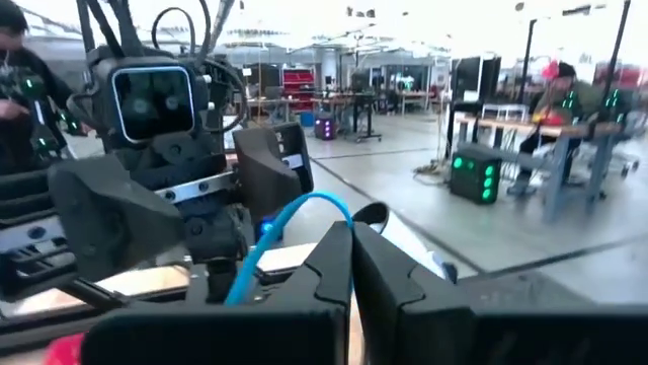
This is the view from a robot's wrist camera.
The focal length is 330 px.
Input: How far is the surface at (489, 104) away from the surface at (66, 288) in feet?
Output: Roughly 12 feet
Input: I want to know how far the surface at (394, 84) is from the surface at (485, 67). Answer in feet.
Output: Roughly 8 feet
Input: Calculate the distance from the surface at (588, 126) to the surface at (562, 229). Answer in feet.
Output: Roughly 3 feet
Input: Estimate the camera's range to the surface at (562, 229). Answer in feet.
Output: Roughly 9 feet
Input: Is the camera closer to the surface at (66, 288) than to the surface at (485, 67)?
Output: Yes
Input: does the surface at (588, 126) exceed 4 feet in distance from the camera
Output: Yes
